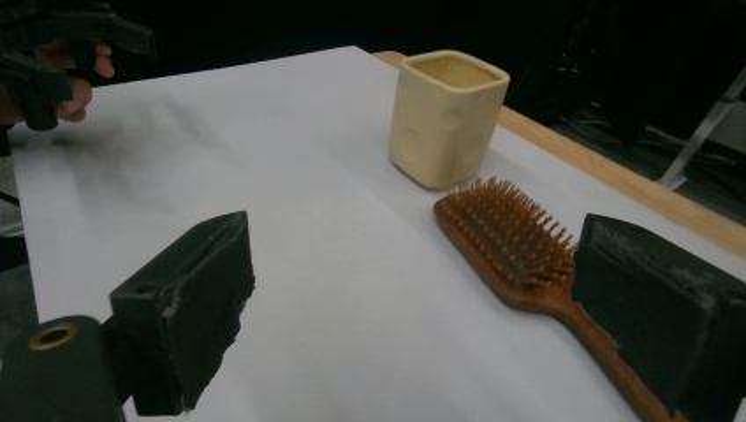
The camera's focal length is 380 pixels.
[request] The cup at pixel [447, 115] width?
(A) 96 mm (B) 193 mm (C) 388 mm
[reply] A
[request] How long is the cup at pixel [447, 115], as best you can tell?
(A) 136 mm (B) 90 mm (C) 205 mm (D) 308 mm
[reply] A
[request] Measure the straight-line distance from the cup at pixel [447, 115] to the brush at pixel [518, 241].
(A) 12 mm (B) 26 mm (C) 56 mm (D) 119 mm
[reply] D
